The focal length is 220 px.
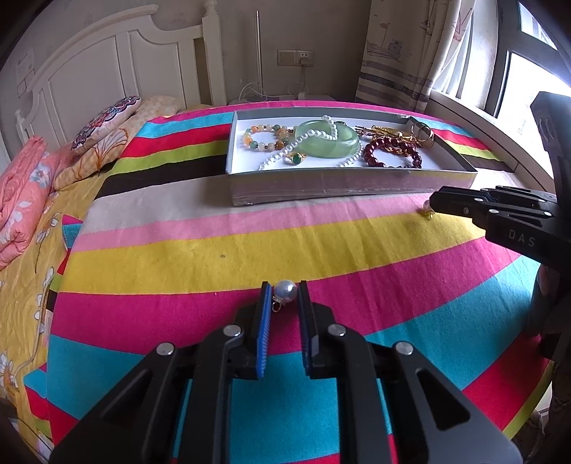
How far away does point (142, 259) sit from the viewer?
0.482ft

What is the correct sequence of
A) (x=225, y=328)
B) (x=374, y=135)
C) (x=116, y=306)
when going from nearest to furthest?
(x=225, y=328), (x=116, y=306), (x=374, y=135)

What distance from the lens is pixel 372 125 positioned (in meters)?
0.297

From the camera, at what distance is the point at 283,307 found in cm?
12.7

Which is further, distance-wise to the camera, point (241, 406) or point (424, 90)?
point (424, 90)

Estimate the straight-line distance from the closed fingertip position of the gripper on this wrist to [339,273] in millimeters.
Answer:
39

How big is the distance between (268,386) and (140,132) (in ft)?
1.364

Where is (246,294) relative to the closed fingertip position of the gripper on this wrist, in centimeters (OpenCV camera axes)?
(-2.3, 0.2, 0.2)

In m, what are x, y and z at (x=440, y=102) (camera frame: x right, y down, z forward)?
(0.516, -0.438, 0.488)

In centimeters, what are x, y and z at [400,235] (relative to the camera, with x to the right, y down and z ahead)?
(9.5, 0.1, 16.3)

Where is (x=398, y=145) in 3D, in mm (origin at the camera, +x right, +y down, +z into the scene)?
(151, -119, 246)

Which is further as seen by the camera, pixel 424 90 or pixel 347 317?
pixel 424 90

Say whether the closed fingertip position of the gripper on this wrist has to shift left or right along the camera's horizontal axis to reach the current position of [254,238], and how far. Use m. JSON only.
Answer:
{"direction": "left", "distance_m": 0.022}

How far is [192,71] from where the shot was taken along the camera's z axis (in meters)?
0.749

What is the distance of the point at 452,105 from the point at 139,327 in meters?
0.845

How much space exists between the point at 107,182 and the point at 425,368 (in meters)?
0.353

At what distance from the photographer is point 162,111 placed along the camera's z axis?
71.1 centimetres

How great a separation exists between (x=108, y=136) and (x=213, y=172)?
2.395ft

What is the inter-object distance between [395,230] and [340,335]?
122mm

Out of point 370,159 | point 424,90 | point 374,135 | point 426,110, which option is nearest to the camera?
point 370,159

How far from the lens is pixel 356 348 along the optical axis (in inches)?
2.71

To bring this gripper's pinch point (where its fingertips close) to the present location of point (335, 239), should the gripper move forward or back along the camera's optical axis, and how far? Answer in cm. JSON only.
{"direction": "forward", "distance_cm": 3.0}

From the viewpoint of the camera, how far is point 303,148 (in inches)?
8.98

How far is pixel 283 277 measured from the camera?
140mm

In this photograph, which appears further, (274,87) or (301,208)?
(274,87)

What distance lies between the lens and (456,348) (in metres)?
0.099

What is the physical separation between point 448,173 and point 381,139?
100 mm
